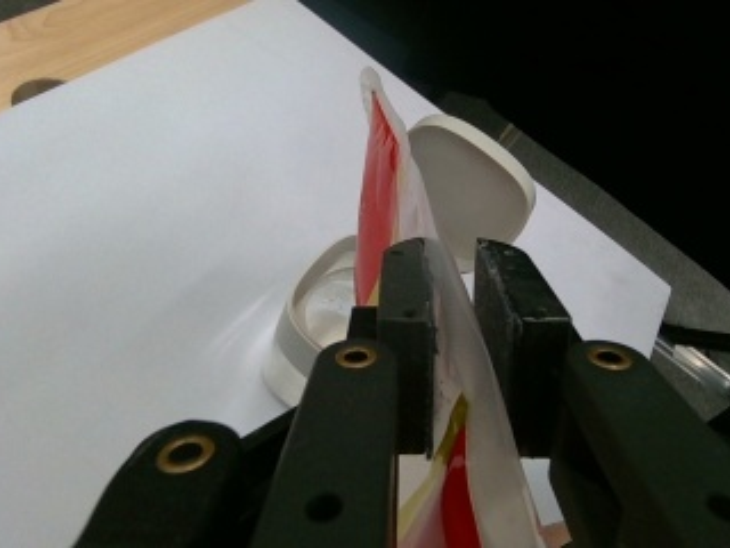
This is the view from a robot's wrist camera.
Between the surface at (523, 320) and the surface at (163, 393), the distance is eleven inches.
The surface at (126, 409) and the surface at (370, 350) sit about ten inches from each other.
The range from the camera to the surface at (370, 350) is three inches.
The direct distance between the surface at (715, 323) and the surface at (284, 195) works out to fifty-nine inches.
